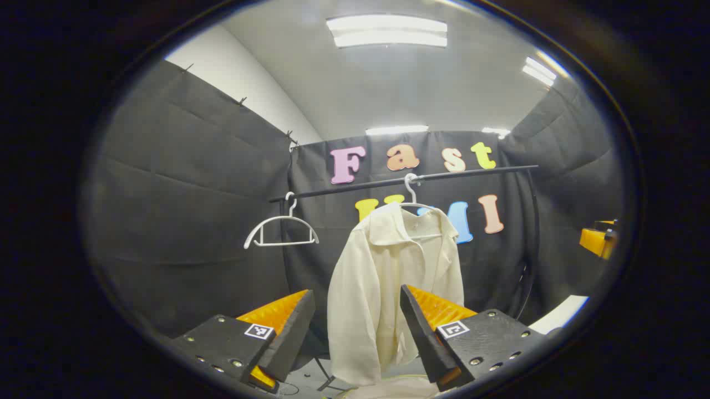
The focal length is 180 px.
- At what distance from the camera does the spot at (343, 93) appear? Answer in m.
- Looking through the camera, the spot at (343, 93) is about 2.32 metres away.
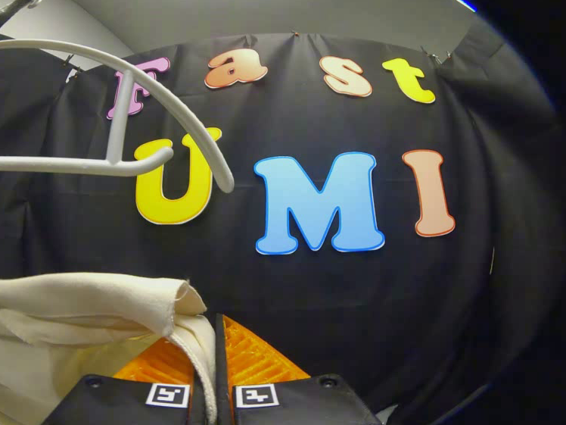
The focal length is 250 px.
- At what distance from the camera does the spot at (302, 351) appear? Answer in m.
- Looking through the camera, the spot at (302, 351) is about 0.53 metres away.
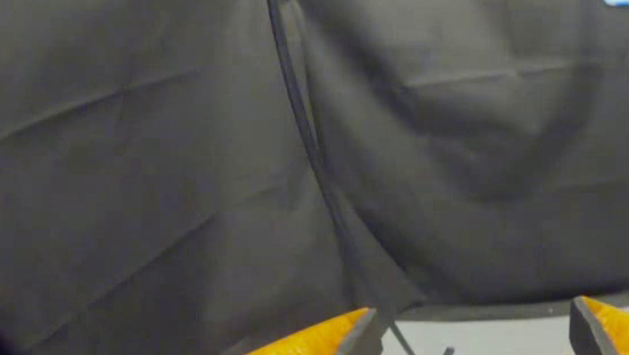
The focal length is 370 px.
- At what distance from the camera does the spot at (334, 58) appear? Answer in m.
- Looking through the camera, the spot at (334, 58) is about 1.05 metres away.
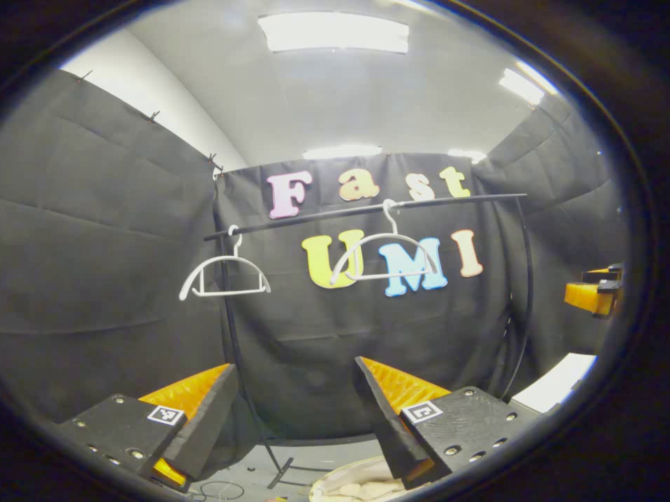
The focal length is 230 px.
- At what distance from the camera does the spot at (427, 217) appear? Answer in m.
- Looking through the camera, the spot at (427, 217) is about 1.33 metres away.
